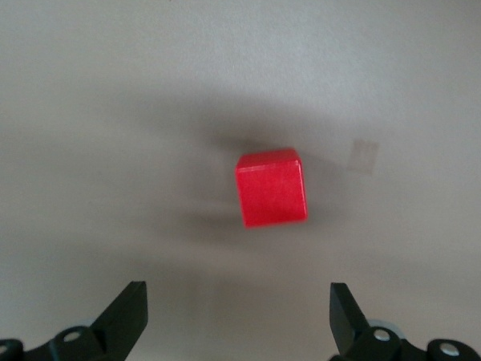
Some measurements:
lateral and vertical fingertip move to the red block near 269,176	18 mm to the right; 54 mm up
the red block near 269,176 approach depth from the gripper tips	66 mm
